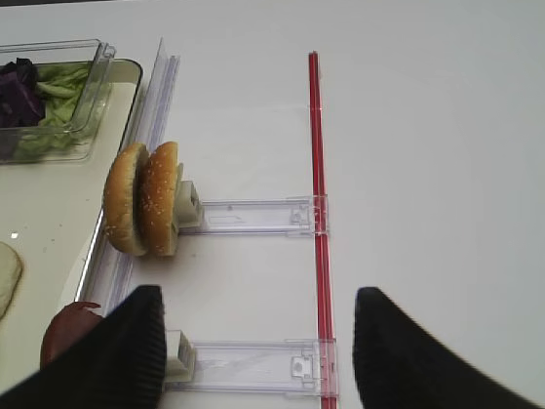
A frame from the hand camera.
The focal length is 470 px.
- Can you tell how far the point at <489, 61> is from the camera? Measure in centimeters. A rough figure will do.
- 52 centimeters
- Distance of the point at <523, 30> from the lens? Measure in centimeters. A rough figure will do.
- 55 centimeters
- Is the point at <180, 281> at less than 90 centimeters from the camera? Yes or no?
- Yes
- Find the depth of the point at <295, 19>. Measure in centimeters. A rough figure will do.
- 59 centimeters
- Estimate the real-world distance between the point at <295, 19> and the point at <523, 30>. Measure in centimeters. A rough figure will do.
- 26 centimeters
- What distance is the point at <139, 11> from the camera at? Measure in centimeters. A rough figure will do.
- 62 centimeters
